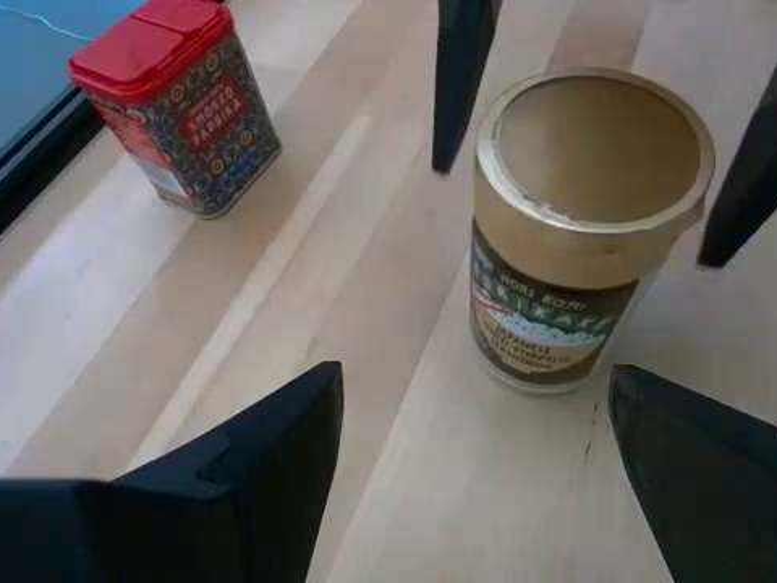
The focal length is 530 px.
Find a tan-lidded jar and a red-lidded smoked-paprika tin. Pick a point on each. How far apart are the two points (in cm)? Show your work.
Tan-lidded jar: at (593, 144), depth ≈ 13.1 cm
Red-lidded smoked-paprika tin: at (164, 73), depth ≈ 21.4 cm
Difference in the image plane ≈ 15.7 cm
Depth difference = 21.4 - 13.1 = 8.3 cm
Straight-line distance = sqrt(difference in the image plane^2 + depth difference^2) = sqrt(15.7^2 + 8.3^2) = 17.8 cm
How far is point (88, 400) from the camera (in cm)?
22.8
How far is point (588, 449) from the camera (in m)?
0.202
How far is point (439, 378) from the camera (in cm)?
22.2
